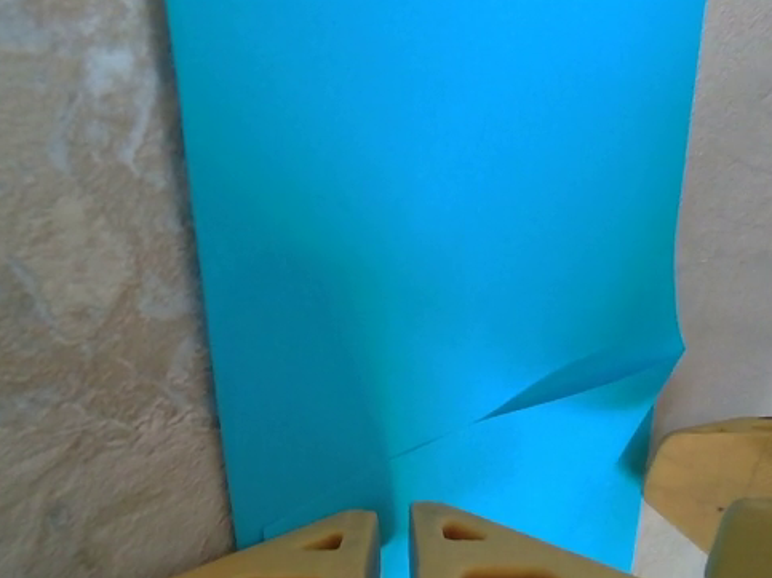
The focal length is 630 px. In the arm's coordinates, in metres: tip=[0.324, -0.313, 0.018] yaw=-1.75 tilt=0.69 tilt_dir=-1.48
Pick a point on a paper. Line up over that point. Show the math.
Paper: at (437, 182)
Spot straight below the gripper: (382, 527)
Offset right in the image: about 0.008 m
Offset up in the image: about 0.051 m
Image right, in the arm's axes = (cos(yaw), sin(yaw)) = (cos(-1.75), sin(-1.75)) = (-0.178, -0.984)
Image up, in the arm's axes = (-sin(yaw), cos(yaw)) = (0.984, -0.178)
Move = offset right * image right + offset up * image up = 0.008 * (-0.178, -0.984) + 0.051 * (0.984, -0.178) = (0.049, -0.017) m
Goal = tip + move = (0.324, -0.313) + (0.049, -0.017) = (0.373, -0.330) m
Distance to move = sqrt(0.049^2 + (-0.017)^2) = 0.052 m
Lined up to begin with (within 0.02 m)? 0.052 >= 0.02, so no
